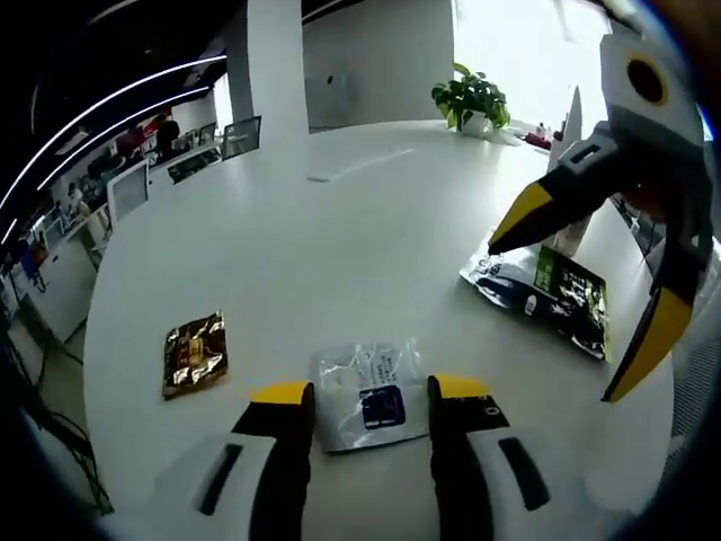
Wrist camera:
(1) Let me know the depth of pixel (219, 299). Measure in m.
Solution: 0.18 metres
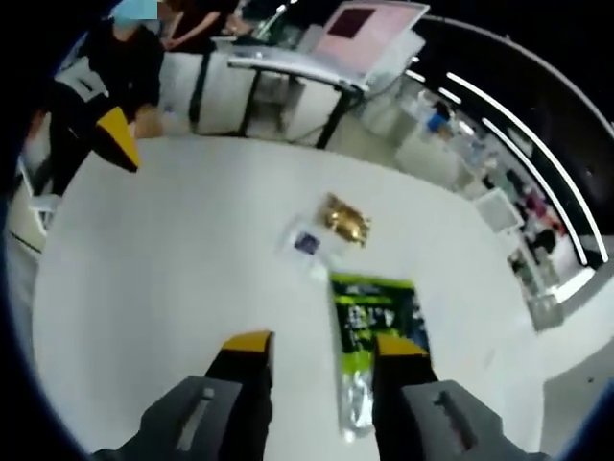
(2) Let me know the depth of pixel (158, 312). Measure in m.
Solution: 0.11 metres
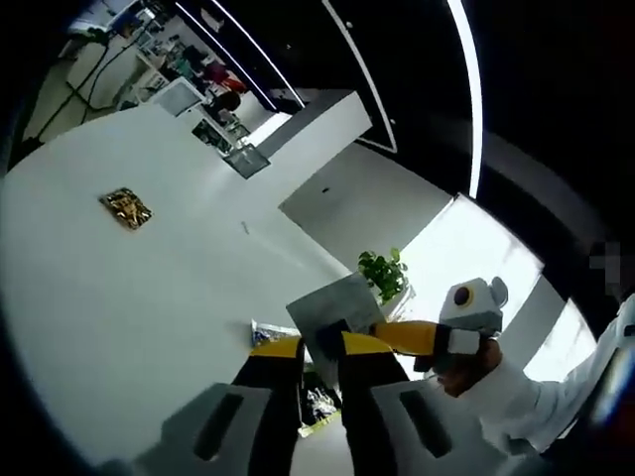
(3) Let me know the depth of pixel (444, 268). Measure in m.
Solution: 2.35 metres
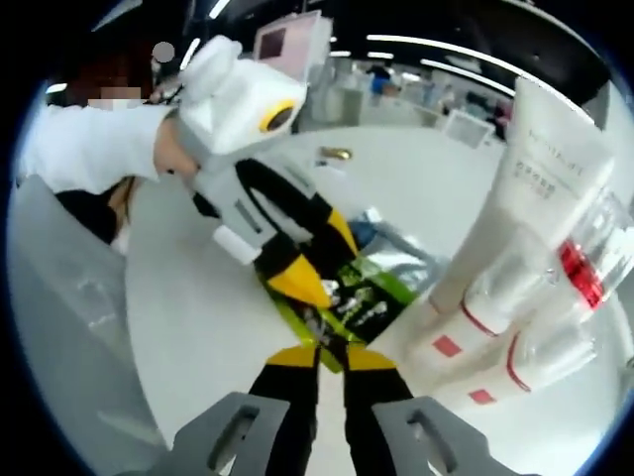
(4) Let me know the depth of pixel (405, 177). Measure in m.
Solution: 0.35 metres
